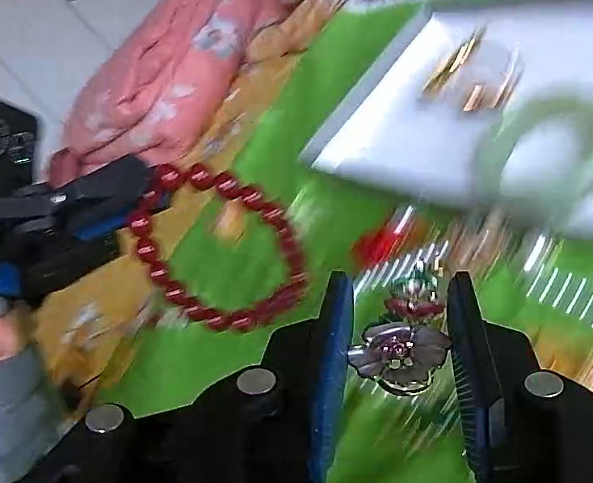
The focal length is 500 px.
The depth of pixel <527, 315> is 8 in.
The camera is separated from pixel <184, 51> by 45 in.
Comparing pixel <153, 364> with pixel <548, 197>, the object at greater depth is pixel <153, 364>.
